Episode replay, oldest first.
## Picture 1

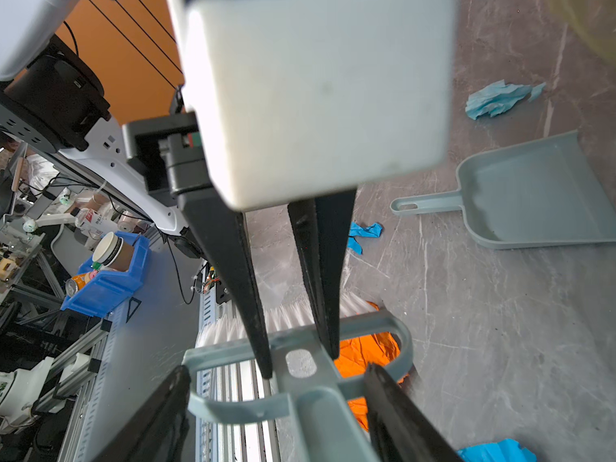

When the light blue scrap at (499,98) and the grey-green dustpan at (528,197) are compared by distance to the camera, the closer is the grey-green dustpan.
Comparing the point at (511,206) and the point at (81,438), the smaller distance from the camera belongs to the point at (511,206).
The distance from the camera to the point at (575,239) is 28.3 centimetres.
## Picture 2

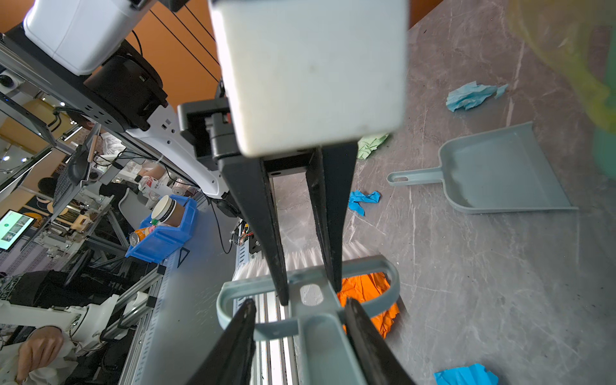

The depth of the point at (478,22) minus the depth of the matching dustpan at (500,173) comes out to 17.6 centimetres.
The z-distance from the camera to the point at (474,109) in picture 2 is 36.8 centimetres.
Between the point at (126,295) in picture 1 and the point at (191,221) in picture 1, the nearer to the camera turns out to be the point at (191,221) in picture 1.
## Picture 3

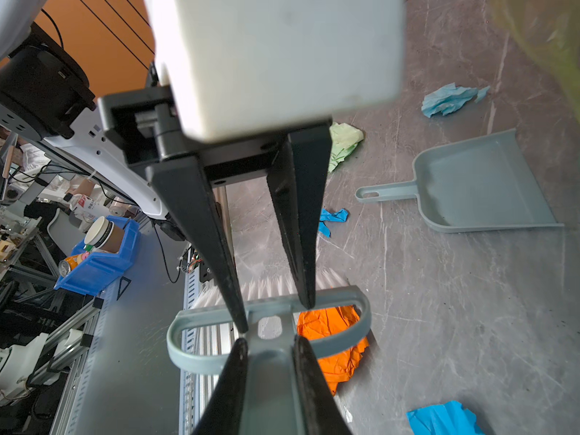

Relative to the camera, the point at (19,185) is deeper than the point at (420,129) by 24.4 centimetres.
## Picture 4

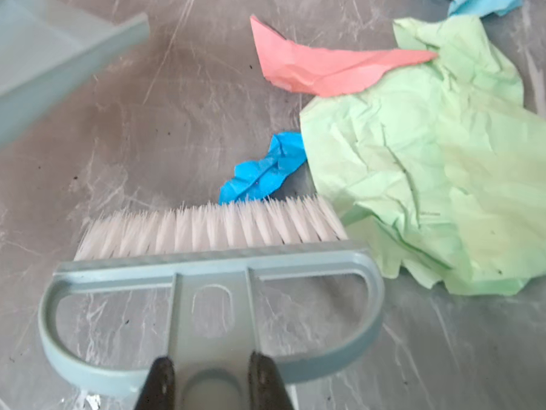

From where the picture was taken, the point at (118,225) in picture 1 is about 88.5 centimetres away.
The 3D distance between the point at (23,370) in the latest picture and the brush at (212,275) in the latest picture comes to 14.9 centimetres.
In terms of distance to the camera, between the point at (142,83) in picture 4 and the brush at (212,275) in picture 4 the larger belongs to the point at (142,83) in picture 4.
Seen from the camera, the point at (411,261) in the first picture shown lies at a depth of 35.9 centimetres.
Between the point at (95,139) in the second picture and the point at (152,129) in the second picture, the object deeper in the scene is the point at (95,139) in the second picture.
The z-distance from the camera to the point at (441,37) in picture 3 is 48.1 centimetres.
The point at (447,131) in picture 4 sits 20.7 centimetres from the camera.
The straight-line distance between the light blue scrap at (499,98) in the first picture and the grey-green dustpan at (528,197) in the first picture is 15.0 centimetres.
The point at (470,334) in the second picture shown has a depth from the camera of 23.3 centimetres.
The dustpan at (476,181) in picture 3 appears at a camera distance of 32.0 centimetres.
